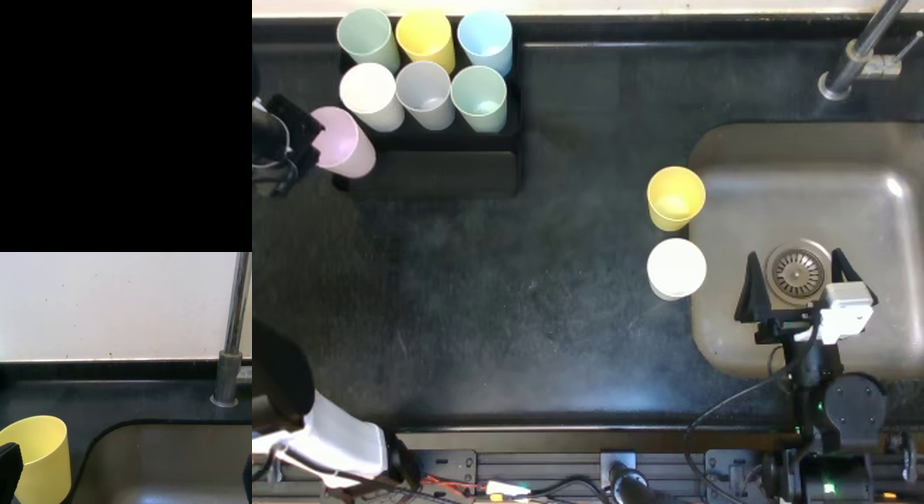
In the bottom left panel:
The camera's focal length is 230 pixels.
**How far is the yellow cup @ (36, 451) laterally from where the fingertips are?**
Best guess: 118 millimeters to the left.

